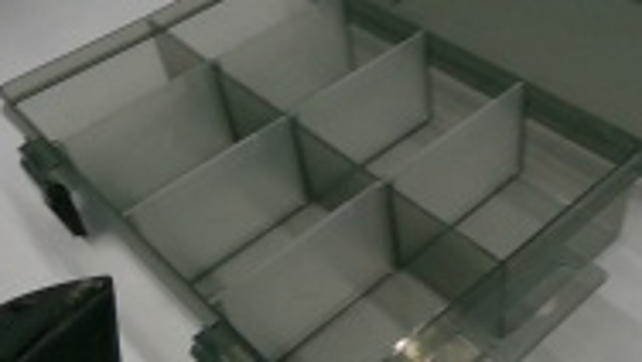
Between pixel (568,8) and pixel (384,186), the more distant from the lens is pixel (568,8).
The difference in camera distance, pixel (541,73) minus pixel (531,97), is 0.059 m.
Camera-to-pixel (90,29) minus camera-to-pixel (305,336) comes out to 0.173 m.
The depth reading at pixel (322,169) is 0.254 m.
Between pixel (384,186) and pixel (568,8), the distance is 0.172 m.
